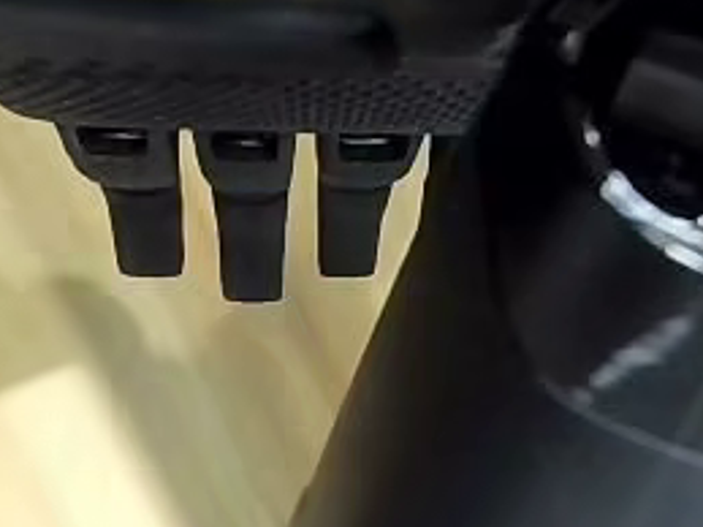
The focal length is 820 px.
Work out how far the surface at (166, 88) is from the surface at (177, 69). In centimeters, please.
Around 0.5 cm.
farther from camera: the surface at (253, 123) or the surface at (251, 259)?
The surface at (251, 259).
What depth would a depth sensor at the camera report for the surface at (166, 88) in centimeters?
Around 6.5 cm.
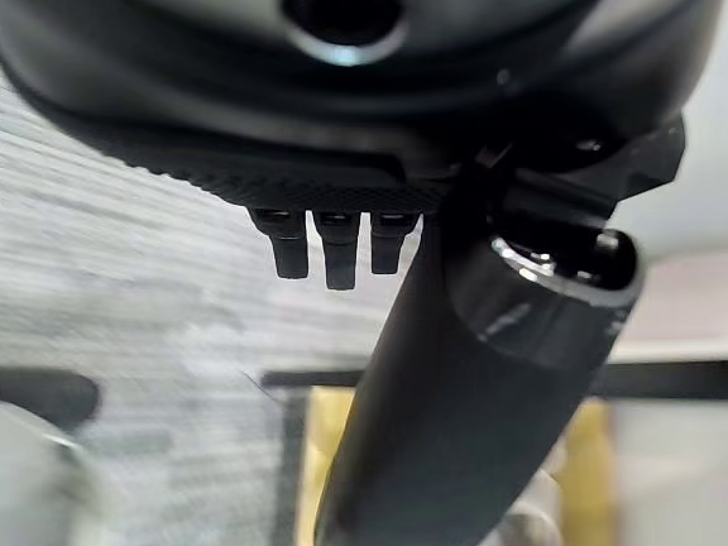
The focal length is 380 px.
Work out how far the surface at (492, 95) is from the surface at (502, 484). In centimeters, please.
Around 6.6 cm.
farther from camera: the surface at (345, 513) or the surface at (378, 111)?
The surface at (345, 513).
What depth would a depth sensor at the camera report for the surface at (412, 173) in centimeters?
Around 6.1 cm.
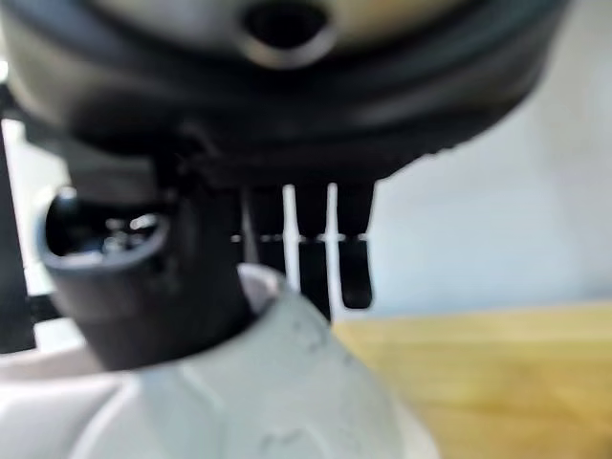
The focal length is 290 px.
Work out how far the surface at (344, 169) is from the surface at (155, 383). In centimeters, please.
Around 6.1 cm.
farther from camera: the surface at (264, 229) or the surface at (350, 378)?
The surface at (264, 229).
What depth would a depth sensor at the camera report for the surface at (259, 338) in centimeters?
Around 7.2 cm.
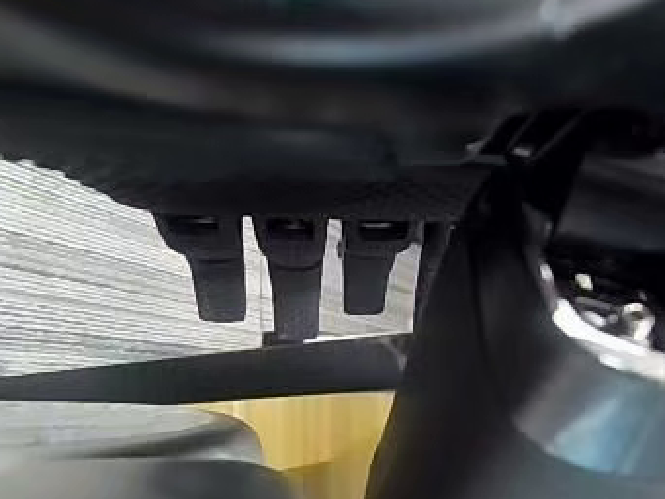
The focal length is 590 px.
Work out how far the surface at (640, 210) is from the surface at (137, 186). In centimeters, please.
Around 5.7 cm.
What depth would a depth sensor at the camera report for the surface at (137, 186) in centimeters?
Around 7.5 cm.
